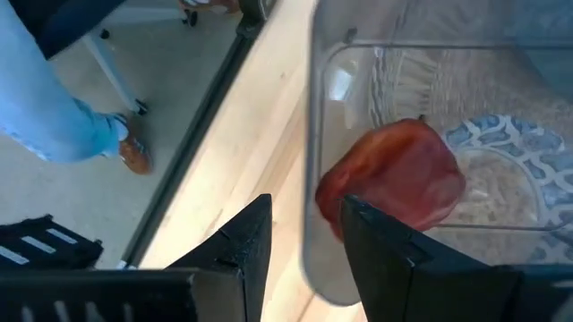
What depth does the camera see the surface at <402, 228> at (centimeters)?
7.7 cm
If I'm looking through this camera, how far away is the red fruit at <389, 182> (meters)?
0.144 m
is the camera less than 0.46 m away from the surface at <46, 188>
No
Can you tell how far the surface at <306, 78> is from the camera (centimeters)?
30.9 cm
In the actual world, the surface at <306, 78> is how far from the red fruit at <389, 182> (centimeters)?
19.4 cm
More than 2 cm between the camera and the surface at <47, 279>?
Yes
